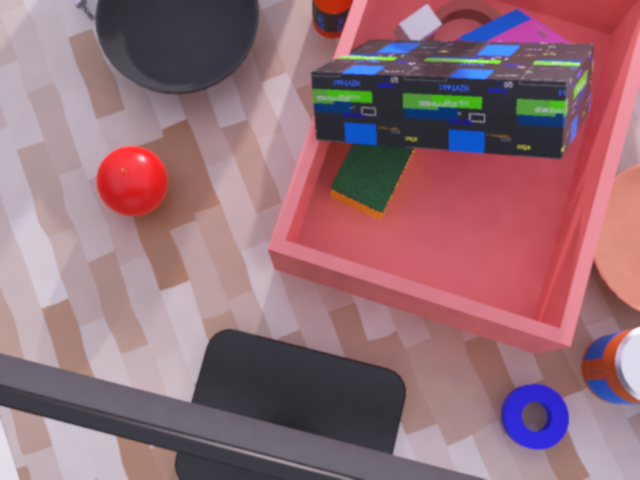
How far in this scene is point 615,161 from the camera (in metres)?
0.787

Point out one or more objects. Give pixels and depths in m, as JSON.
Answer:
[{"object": "sponge", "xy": [370, 177], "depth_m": 0.862}]

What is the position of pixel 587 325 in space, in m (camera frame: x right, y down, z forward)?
(0.292, 0.093, 0.875)

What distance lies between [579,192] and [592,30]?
0.221m

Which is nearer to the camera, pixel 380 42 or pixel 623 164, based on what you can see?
pixel 380 42

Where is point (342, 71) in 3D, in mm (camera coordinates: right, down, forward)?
(21, -157, 744)

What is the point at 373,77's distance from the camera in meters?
0.726

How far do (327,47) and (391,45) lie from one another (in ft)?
0.411

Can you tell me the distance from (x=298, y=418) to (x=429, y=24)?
0.451 metres

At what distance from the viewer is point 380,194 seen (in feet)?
2.817

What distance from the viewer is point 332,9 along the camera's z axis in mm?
871

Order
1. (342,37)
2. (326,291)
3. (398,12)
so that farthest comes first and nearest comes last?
(398,12)
(326,291)
(342,37)

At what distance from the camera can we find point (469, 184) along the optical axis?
2.963ft

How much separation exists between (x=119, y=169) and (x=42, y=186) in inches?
4.92

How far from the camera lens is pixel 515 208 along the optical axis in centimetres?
89.8

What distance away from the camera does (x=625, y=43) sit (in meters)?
0.856

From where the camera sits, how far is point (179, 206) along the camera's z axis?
35.43 inches

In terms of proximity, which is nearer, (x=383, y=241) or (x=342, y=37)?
(x=342, y=37)
